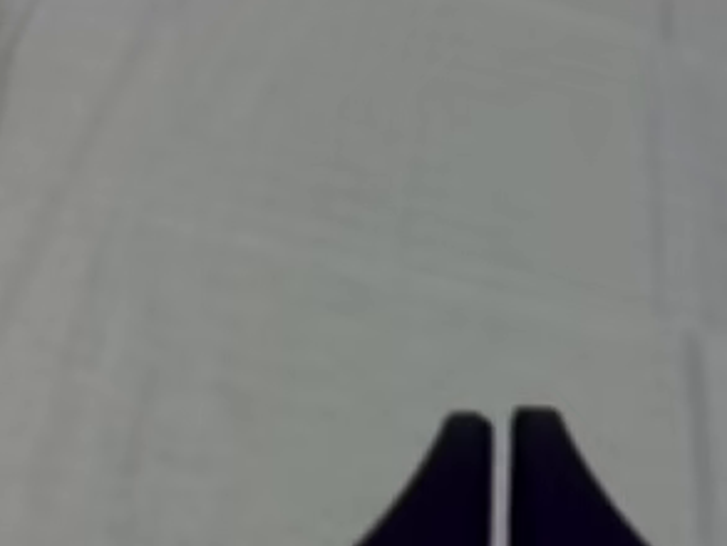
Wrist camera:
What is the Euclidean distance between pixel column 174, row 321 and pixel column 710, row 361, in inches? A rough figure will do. 7 inches.
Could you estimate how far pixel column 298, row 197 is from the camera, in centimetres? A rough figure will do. 36 centimetres.
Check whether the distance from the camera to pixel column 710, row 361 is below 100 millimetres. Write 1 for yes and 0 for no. 0
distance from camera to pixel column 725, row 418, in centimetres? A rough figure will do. 32 centimetres.
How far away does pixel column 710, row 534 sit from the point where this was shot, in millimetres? 288 millimetres.
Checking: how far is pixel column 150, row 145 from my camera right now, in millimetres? 369 millimetres.
